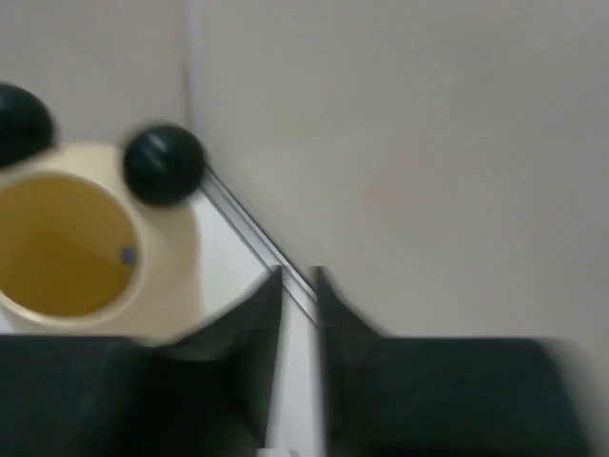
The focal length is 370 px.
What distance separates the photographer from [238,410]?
0.063 m

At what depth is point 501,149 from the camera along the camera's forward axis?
343 mm

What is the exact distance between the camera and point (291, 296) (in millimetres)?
673

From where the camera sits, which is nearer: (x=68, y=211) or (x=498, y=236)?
(x=68, y=211)

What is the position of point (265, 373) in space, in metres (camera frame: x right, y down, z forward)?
(-0.012, 0.037, 0.093)

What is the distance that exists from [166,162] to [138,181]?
0.030 metres

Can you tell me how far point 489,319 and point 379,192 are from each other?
200 millimetres

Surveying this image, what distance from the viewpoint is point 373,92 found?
0.437 meters

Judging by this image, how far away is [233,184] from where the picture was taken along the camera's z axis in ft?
2.666

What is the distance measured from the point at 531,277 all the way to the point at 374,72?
0.902ft

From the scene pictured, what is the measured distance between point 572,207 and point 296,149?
15.42 inches

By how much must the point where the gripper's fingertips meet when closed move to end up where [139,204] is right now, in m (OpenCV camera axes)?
(-0.141, -0.037, 0.165)

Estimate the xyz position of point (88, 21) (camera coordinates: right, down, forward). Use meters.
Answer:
(-0.366, -0.332, 0.600)

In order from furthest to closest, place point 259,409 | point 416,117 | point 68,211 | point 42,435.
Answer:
point 416,117 > point 68,211 > point 259,409 > point 42,435

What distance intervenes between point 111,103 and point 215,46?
229 mm

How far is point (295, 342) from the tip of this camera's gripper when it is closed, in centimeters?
49.6

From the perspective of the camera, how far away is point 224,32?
647 mm

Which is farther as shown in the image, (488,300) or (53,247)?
(488,300)

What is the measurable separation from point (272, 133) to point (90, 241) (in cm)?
35.5

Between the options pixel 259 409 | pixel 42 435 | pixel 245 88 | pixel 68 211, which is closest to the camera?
pixel 42 435

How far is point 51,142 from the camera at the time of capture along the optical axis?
320mm

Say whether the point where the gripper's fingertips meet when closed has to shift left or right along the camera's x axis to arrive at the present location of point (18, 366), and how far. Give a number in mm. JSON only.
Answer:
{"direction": "left", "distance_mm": 20}

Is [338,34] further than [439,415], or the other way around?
[338,34]

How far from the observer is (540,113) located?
0.306m

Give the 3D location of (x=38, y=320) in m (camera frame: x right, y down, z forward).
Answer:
(-0.228, 0.078, 0.306)

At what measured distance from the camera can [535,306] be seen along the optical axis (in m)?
0.373

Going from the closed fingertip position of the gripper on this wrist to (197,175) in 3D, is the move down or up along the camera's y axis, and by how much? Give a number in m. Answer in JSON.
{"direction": "up", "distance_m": 0.061}
